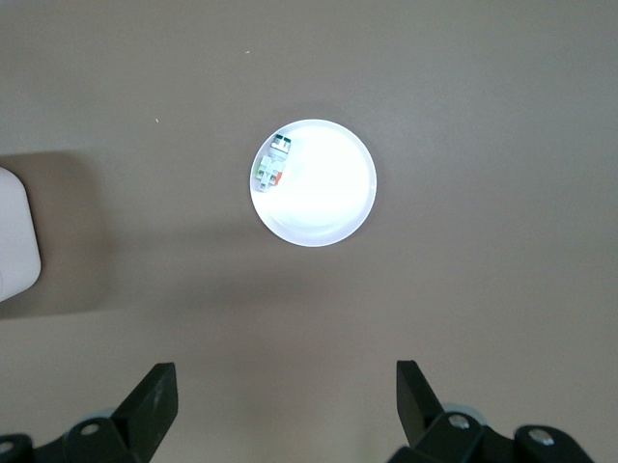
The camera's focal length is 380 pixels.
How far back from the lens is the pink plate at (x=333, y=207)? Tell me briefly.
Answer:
56.5 centimetres from the camera.
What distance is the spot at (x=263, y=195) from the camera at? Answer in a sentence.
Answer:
It's about 55.7 centimetres away.
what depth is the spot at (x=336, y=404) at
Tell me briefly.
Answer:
Maybe 61.4 centimetres.
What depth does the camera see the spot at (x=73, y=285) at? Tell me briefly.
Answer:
About 59.7 centimetres from the camera.
